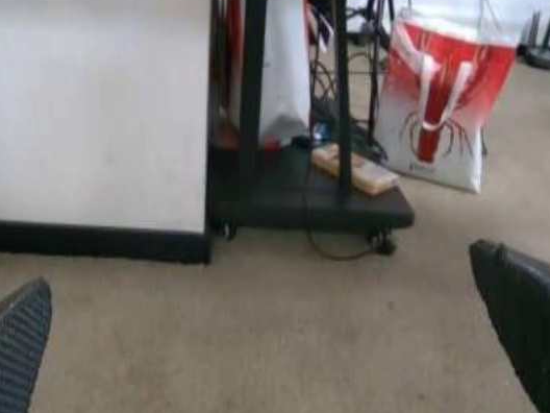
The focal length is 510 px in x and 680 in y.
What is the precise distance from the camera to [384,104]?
1.36 m

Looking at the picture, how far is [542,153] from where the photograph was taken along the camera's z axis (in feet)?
5.49

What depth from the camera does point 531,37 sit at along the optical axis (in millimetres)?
2984

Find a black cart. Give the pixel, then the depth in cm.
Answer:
[297, 194], 103.1 cm

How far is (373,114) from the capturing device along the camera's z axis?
143.8 cm

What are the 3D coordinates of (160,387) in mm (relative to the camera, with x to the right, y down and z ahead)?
(-155, 188, 678)

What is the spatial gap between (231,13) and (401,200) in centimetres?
45.2

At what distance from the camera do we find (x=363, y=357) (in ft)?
2.56

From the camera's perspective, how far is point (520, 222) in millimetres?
1241

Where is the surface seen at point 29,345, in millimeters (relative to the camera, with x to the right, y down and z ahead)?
(-51, 22, 101)

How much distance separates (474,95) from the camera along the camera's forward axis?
1.27 m

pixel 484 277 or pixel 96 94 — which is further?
pixel 96 94

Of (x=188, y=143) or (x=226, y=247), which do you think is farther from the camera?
(x=226, y=247)

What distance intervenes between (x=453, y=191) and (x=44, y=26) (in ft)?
3.32

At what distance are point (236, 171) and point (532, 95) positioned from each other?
1.69 m

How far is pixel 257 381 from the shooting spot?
711mm

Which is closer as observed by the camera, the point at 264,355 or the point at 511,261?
the point at 511,261

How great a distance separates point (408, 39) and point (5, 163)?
37.89 inches
